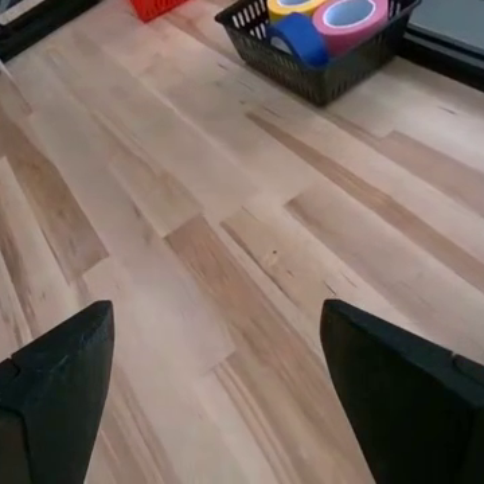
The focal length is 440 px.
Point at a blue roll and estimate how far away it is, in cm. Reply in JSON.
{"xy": [296, 38], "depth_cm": 36.3}
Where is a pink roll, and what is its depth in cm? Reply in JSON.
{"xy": [346, 19], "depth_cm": 37.7}
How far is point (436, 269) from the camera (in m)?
0.279
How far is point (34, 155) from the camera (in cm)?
49.6
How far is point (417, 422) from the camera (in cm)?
7.0
